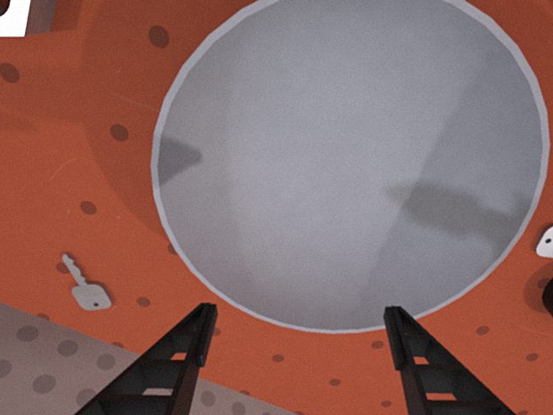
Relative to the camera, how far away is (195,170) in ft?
0.637

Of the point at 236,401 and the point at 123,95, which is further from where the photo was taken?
the point at 236,401

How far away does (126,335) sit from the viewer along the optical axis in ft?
0.995

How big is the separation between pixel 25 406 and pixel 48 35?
38.0 cm

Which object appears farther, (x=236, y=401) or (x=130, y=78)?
(x=236, y=401)

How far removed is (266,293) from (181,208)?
0.074m

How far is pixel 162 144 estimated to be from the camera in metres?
0.166

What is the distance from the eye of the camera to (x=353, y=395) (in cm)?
33.0

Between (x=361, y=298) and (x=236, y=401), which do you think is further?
(x=236, y=401)

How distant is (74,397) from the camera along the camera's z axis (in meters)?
0.418

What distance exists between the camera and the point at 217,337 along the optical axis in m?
0.299

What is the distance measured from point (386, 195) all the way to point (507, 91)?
0.285ft

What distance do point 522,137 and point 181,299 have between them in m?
0.243

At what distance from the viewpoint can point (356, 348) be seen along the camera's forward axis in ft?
0.976

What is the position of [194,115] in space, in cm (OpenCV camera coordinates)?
(-3.8, -4.3, 17.4)

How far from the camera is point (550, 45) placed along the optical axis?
175 millimetres

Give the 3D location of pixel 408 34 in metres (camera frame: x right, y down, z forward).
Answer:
(0.058, -0.077, 0.156)
